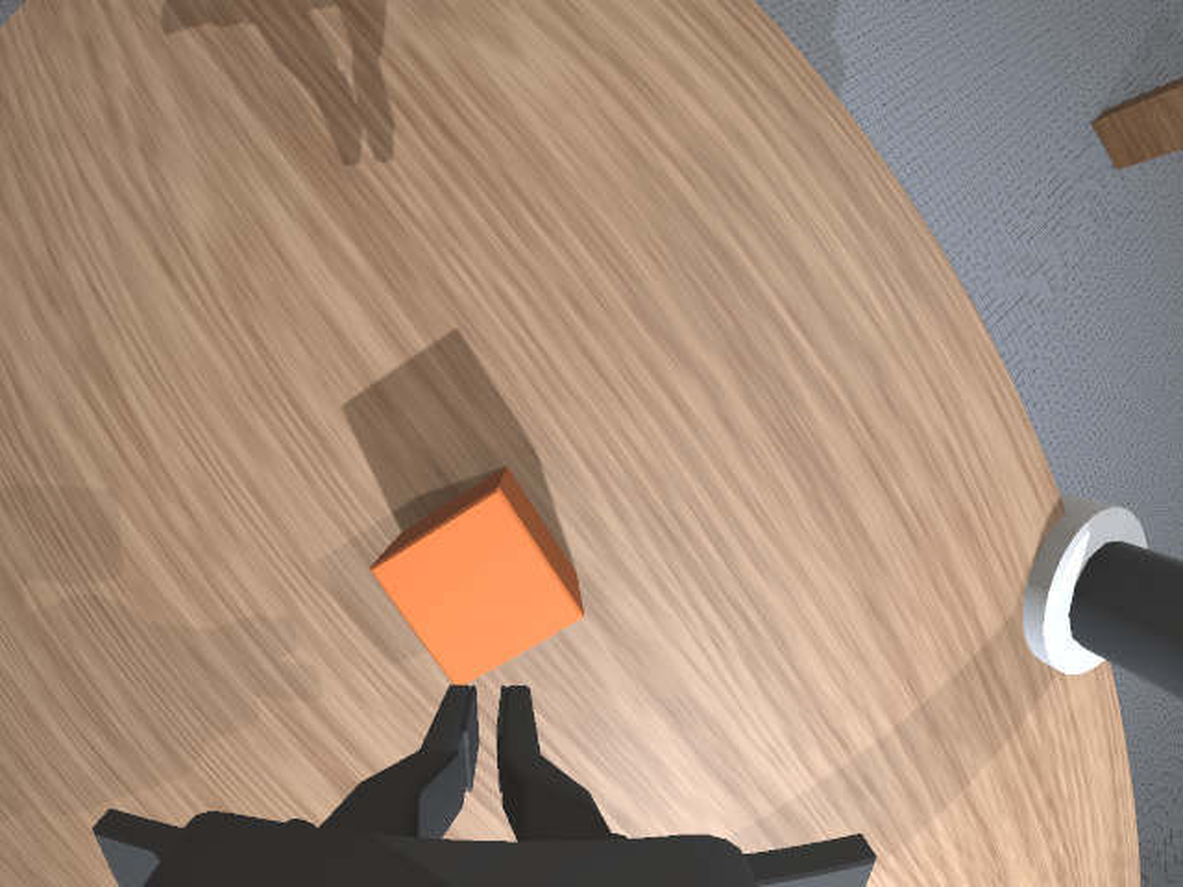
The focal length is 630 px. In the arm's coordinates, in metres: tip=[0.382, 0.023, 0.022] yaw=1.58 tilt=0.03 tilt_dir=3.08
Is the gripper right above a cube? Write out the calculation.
Cube: pixel (481, 579)
Spot straight below the gripper: (509, 583)
Offset right in the image ≈ -0.009 m
Offset up in the image ≈ 0.002 m
Image right, in the arm's axes = (cos(yaw), sin(yaw)) = (cos(1.58), sin(1.58)) = (-0.009, 1.000)
Image up, in the arm's axes = (-sin(yaw), cos(yaw)) = (-1.000, -0.009)
Move = offset right × image right + offset up × image up = -0.009 × (-0.009, 1.000) + 0.002 × (-1.000, -0.009) = (-0.002, -0.009) m
Target = tip + move = (0.382, 0.023) + (-0.002, -0.009) = (0.380, 0.014) m
Length of the move = √((-0.002)² + (-0.009)²) = 0.009 m
Lined up (within 0.02 m)? 0.009 < 0.02, so yes
